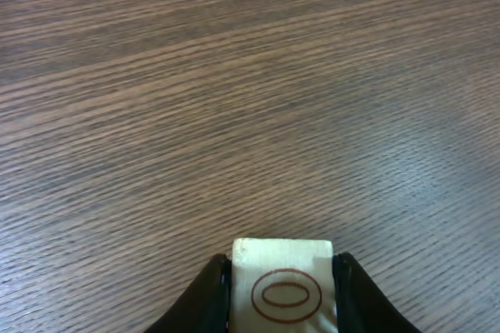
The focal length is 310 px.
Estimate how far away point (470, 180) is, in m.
0.146
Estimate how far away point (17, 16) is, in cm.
11.0
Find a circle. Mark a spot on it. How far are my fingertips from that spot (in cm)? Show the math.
Where the fingertips would meet: at (283, 271), depth ≈ 9.5 cm
Circle: at (276, 284), depth ≈ 8.7 cm
Forward = object depth − fingertip depth = 8.7 − 9.5 = -0.8 cm
Right of the fingertips ≈ -0.2 cm
Down from the fingertips ≈ 0.1 cm
Total distance = √(forward² + right² + down²) = √((-0.8)² + (-0.2)² + 0.1²) = 0.8 cm
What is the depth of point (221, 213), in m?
0.116
